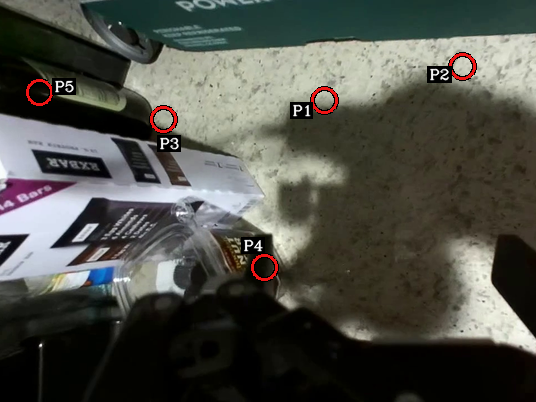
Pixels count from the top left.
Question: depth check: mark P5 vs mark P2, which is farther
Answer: mark P5

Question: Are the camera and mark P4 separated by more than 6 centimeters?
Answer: yep

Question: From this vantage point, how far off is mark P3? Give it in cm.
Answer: 55.8 centimeters

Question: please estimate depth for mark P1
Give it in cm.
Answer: 43.4 centimeters

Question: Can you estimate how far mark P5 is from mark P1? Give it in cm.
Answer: 28.8 centimeters

